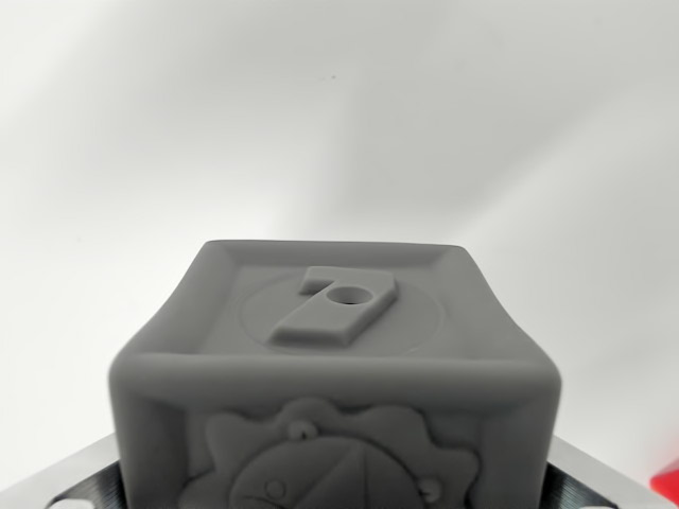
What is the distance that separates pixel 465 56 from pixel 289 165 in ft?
0.234

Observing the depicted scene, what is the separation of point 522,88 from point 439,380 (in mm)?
145

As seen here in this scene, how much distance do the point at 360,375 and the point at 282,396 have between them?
1.0 centimetres

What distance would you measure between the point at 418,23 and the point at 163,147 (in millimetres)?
98

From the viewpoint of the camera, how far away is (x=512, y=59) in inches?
7.22

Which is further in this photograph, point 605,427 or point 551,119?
point 605,427

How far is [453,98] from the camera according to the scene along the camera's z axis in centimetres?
18.7

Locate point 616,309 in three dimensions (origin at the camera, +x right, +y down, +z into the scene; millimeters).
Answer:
(105, 21, 211)

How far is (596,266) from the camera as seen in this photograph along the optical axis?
20.5 centimetres

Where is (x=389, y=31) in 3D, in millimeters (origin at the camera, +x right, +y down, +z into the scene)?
(14, -75, 181)

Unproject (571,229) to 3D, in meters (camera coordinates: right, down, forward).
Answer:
(0.083, -0.010, 0.201)

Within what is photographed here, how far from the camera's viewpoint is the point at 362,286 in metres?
0.093

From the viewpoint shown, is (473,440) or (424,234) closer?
(473,440)

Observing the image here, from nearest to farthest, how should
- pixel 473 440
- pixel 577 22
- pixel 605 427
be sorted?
pixel 473 440, pixel 577 22, pixel 605 427

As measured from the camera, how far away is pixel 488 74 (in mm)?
185

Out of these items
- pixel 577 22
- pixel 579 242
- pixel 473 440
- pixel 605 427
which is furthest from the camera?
pixel 605 427

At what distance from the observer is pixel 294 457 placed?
7.3cm

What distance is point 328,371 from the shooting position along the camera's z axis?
0.070 metres

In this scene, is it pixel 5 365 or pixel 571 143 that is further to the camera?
pixel 5 365

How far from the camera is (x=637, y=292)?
0.684 ft

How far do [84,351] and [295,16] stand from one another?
15.3 cm

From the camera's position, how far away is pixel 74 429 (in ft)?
0.755
